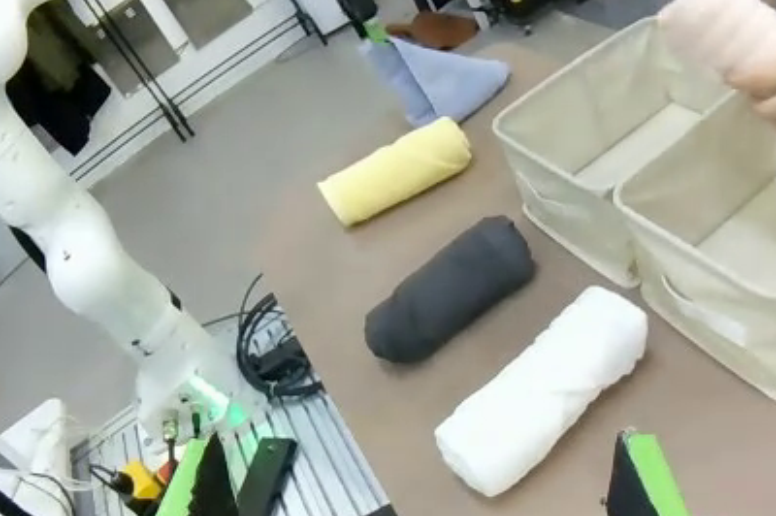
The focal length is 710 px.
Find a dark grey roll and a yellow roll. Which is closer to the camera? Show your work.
Dark grey roll: at (485, 264), depth ≈ 76.4 cm
Yellow roll: at (425, 158), depth ≈ 96.9 cm
Compare the depths: 76.4 < 96.9
Closer: dark grey roll
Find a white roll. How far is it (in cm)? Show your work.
Pixel: (511, 419)
Edge pixels: (457, 472), (638, 308)
Size in pixels = √((638 − 457)² + (472 − 308)²) = 244 px
Real size ≈ 22.0 cm
Distance = focal length × real size ÷ size in pixels = 710 × 22.0 ÷ 244 = 64.0 cm
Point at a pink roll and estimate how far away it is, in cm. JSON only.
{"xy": [747, 26], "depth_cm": 47.4}
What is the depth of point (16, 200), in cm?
79.6
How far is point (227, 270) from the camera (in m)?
2.72
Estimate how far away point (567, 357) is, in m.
0.62
